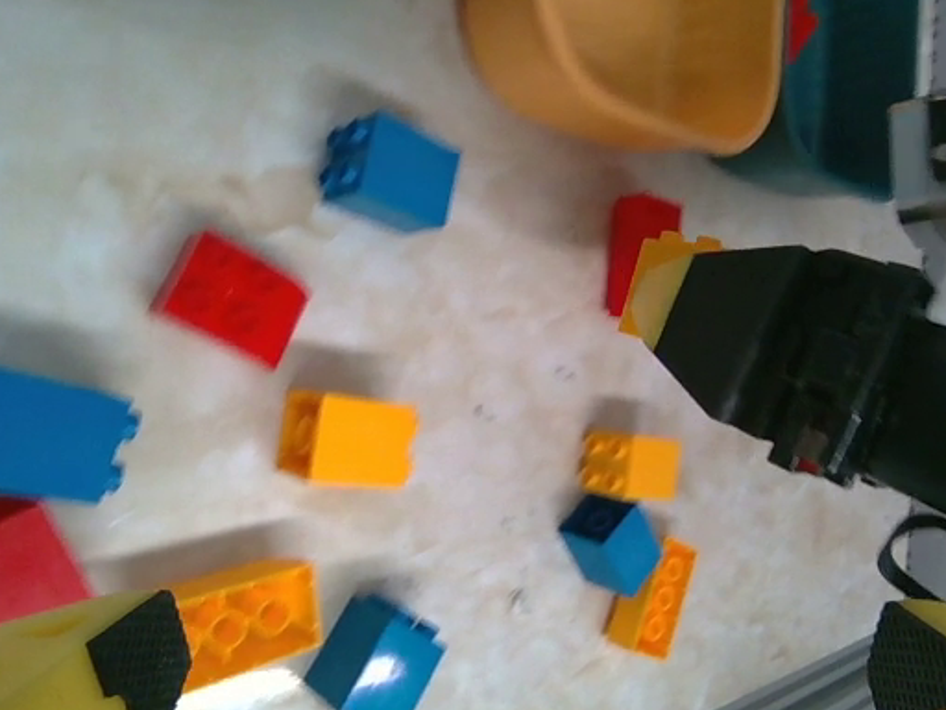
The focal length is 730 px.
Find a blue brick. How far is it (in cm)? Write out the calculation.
Location: (610, 537)
Endpoints: (575, 511), (650, 574)
Size in the image = sqrt((650 - 575)^2 + (574 - 511)^2) = 98 px
True size ≈ 4.9 cm
Distance = focal length * true size / size in the image = 730 * 4.9 / 98 = 36.5 cm
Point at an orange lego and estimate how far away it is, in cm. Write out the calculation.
Location: (252, 614)
Endpoints: (233, 570), (259, 667)
Size in the image = sqrt((259 - 233)^2 + (667 - 570)^2) = 100 px
True size ≈ 3.4 cm
Distance = focal length * true size / size in the image = 730 * 3.4 / 100 = 24.8 cm
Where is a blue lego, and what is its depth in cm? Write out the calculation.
Location: (30, 435)
Endpoints: (26, 496), (53, 379)
Size in the image = sqrt((53 - 26)^2 + (496 - 379)^2) = 120 px
True size ≈ 3.3 cm
Distance = focal length * true size / size in the image = 730 * 3.3 / 120 = 20.1 cm
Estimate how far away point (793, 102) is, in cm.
49.3
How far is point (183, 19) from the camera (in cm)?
24.6
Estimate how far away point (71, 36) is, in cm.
22.5
